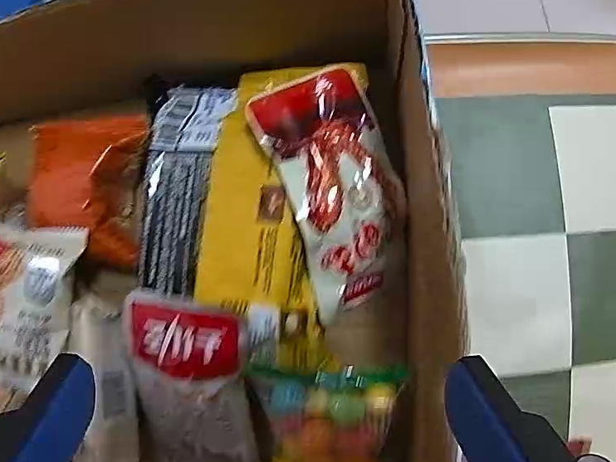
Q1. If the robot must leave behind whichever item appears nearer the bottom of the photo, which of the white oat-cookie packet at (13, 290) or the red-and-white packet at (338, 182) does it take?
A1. The red-and-white packet.

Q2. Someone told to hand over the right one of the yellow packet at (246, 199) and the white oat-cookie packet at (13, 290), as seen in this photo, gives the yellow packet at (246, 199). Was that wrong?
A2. No.

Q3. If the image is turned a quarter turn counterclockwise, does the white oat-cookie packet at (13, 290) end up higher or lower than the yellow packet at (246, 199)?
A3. Lower.

